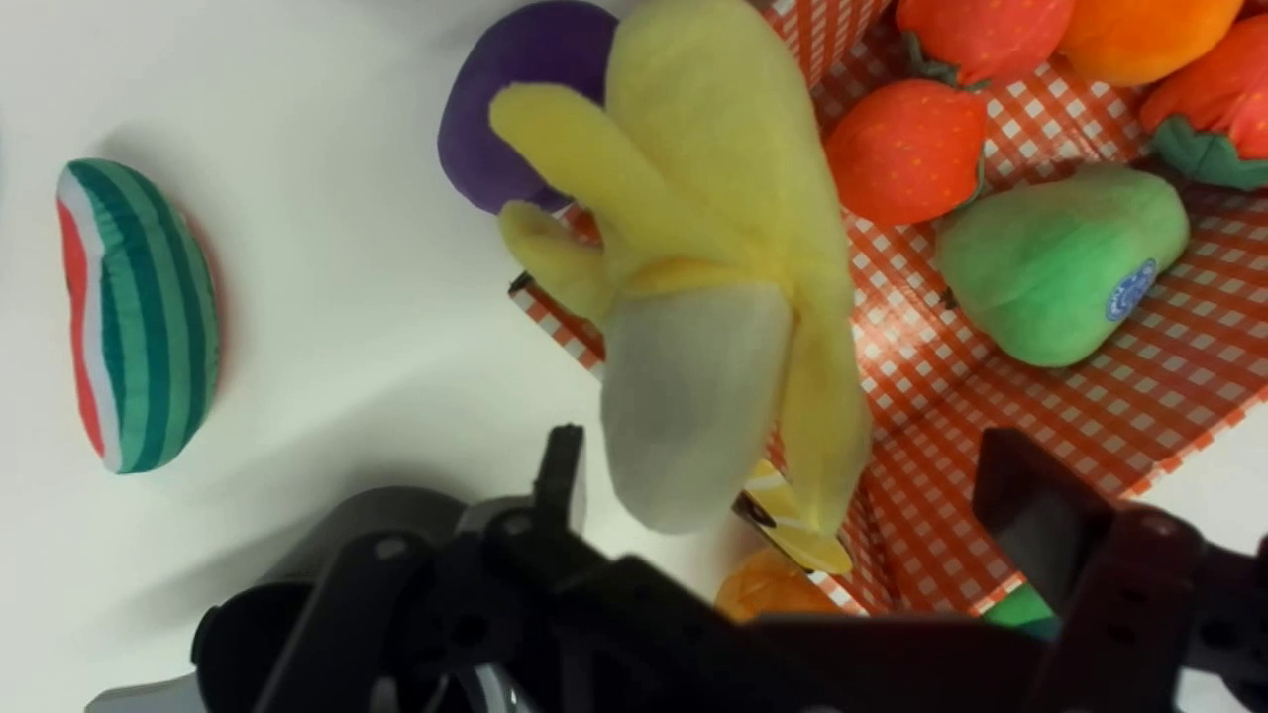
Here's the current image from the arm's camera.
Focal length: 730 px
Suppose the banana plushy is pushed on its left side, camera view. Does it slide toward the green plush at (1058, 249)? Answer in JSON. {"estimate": "yes"}
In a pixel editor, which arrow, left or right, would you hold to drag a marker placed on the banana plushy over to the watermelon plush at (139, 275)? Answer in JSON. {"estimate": "left"}
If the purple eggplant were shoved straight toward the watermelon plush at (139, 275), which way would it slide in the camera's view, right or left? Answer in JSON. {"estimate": "left"}
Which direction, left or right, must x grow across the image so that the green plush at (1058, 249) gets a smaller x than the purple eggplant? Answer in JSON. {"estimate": "left"}
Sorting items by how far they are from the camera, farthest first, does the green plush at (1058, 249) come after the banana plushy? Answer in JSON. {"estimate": "no"}
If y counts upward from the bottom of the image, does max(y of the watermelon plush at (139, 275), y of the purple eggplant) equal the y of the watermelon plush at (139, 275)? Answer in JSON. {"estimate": "no"}
